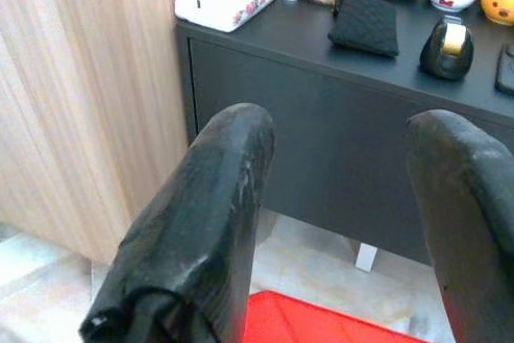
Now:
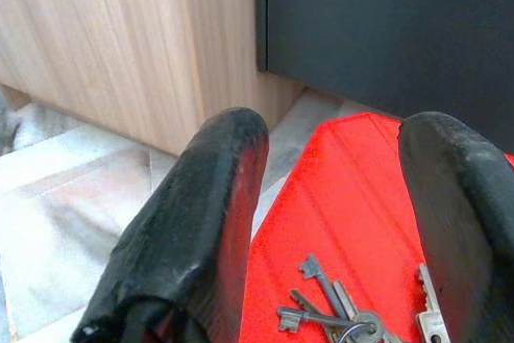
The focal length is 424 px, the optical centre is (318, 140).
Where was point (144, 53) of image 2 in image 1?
[77, 189]
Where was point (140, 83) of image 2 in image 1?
[75, 211]
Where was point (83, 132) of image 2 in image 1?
[21, 240]
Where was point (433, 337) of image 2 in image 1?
out of view
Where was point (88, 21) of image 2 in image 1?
[21, 159]
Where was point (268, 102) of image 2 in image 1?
hidden
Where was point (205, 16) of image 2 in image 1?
[134, 161]
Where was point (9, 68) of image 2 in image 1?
out of view
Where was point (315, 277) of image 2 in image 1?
out of view
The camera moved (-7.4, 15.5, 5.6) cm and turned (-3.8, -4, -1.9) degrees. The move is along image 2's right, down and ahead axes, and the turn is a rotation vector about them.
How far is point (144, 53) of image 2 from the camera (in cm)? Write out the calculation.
Match in image 1: (77, 189)
Lens distortion: small
With the camera's turn undone = (77, 189) rotated by (3.8, 4, 1.9) degrees = (115, 152)
Parallax in y = 152 - 53 = 99 px
Pixels from centre = 152 - 140 = 12 px
Depth = (focal length * move down - pixels from centre * move ahead) / parallax = (424 * 15.5 - 12 * 5.6) / 99 = (6572 - 67.2) / 99 = 6504.8 / 99 = 65.7 cm
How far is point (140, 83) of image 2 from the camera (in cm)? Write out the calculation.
Match in image 1: (75, 211)
Lens distortion: small
With the camera's turn undone = (75, 211) rotated by (3.8, 4, 1.9) degrees = (113, 173)
Parallax in y = 173 - 83 = 90 px
Pixels from centre = 173 - 140 = 33 px
Depth = (focal length * move down - pixels from centre * move ahead) / parallax = (424 * 15.5 - 33 * 5.6) / 90 = (6572 - 184.8) / 90 = 6387.2 / 90 = 71.0 cm
